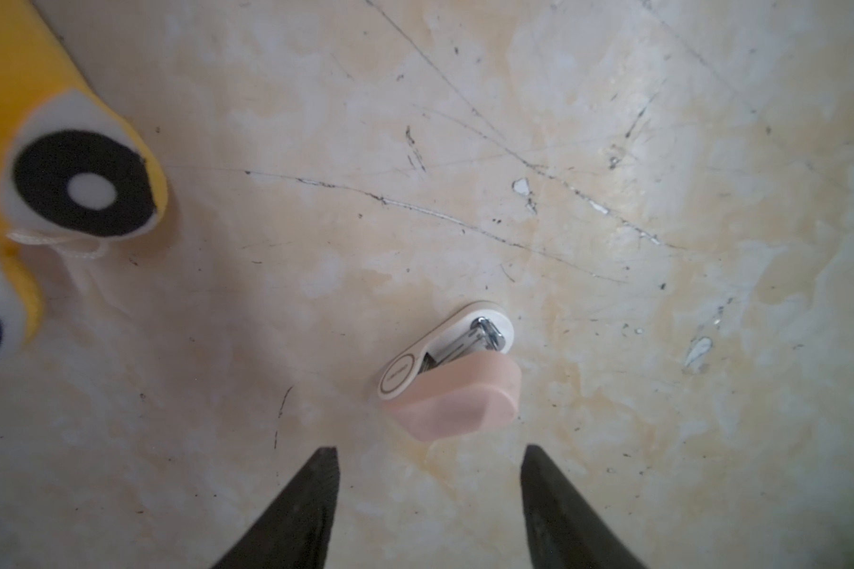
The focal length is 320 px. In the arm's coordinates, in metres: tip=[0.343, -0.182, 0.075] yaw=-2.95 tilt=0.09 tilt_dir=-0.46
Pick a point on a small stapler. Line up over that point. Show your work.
Small stapler: pixel (448, 369)
Where the gripper would land: (432, 383)
Error right in the picture ≈ 0.006 m
Error up in the picture ≈ 0.004 m
Picture right, in the arm's axes = (cos(yaw), sin(yaw)) = (cos(-2.95), sin(-2.95)) = (-0.982, -0.190)
Picture up, in the arm's axes = (-sin(yaw), cos(yaw)) = (0.190, -0.982)
Move = error right · picture right + error up · picture up = 0.006 · (-0.982, -0.190) + 0.004 · (0.190, -0.982) = (-0.005, -0.005) m
Target = tip + move = (0.343, -0.182) + (-0.005, -0.005) = (0.338, -0.187) m
Distance to move = √((-0.005)² + (-0.005)²) = 0.007 m
Already lined up (within 0.02 m)? 0.007 < 0.02, so yes
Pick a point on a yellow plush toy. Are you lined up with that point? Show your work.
Yellow plush toy: pixel (67, 172)
Where the gripper would land: (432, 383)
Error right in the picture ≈ -0.102 m
Error up in the picture ≈ 0.074 m
Picture right, in the arm's axes = (cos(yaw), sin(yaw)) = (cos(-2.95), sin(-2.95)) = (-0.982, -0.190)
Picture up, in the arm's axes = (-sin(yaw), cos(yaw)) = (0.190, -0.982)
Move = error right · picture right + error up · picture up = -0.102 · (-0.982, -0.190) + 0.074 · (0.190, -0.982) = (0.114, -0.053) m
Target = tip + move = (0.343, -0.182) + (0.114, -0.053) = (0.457, -0.235) m
Distance to move = √(0.114² + (-0.053)²) = 0.126 m
Lined up (within 0.02 m)? 0.126 ≥ 0.02, so no
